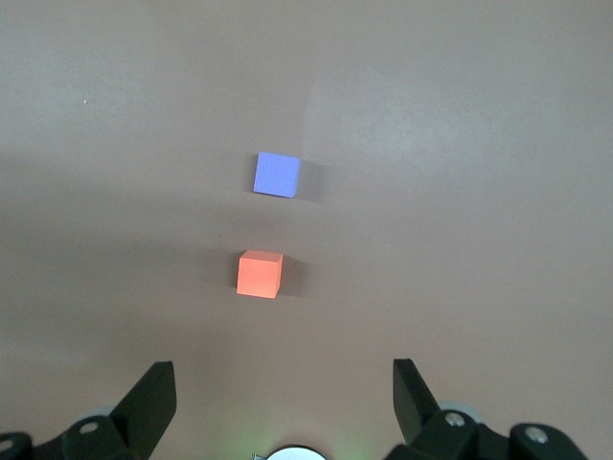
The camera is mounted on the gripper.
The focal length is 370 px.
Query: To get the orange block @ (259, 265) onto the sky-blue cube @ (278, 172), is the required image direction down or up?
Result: up
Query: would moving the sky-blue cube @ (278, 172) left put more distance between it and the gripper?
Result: yes
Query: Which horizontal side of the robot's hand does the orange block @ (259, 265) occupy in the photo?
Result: left
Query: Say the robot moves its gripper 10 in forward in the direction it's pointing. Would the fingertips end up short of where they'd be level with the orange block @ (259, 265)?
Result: yes
